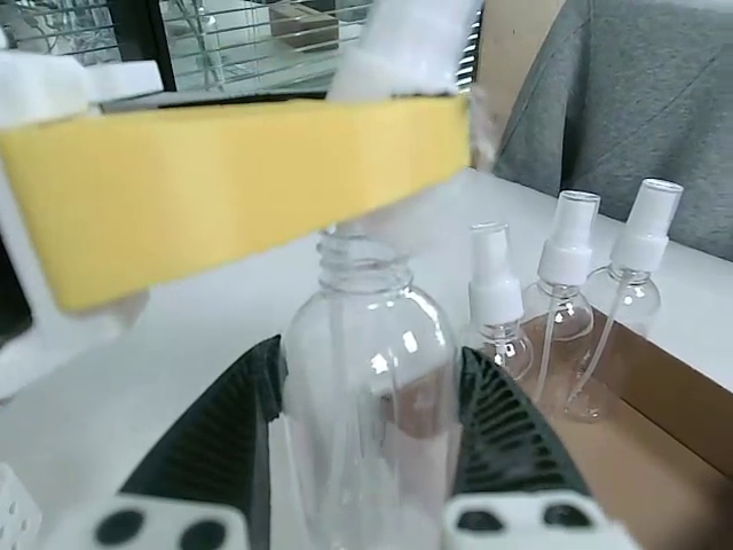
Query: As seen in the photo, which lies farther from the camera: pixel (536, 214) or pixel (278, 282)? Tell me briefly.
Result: Pixel (536, 214) is further away.
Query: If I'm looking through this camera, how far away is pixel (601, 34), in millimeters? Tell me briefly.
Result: Roughly 545 millimeters from the viewpoint.
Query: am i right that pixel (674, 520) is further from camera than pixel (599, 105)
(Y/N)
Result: N
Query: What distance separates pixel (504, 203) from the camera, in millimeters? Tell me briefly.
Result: Maybe 616 millimeters.
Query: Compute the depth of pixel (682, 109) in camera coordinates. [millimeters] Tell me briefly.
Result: I'd say 502 millimeters.
